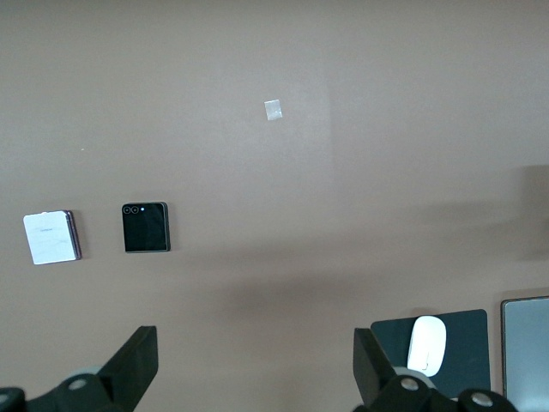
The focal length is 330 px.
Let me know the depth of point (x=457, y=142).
about 547 millimeters
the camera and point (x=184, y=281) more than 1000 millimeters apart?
no
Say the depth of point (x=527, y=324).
about 574 millimeters
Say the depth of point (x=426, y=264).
about 571 millimeters
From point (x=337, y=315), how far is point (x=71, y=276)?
about 470 millimeters
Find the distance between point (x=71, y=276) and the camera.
about 576 millimeters
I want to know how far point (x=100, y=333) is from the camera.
about 588 millimeters
